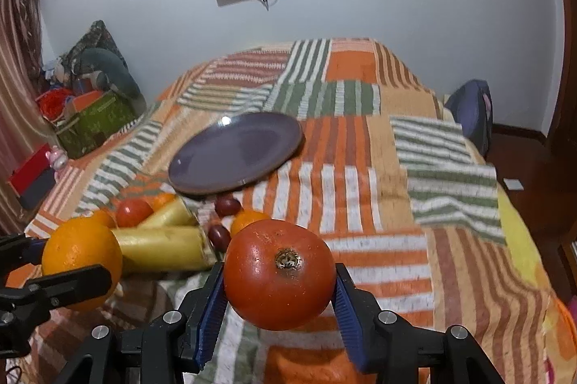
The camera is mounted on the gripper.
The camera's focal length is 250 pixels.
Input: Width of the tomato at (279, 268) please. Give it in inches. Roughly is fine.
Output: 2 in
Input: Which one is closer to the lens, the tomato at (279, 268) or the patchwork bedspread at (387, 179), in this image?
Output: The tomato
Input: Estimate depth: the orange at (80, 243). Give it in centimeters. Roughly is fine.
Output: 11 cm
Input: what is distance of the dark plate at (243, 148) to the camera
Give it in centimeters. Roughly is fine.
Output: 34 cm
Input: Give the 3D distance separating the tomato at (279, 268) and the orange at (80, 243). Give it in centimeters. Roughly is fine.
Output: 11 cm
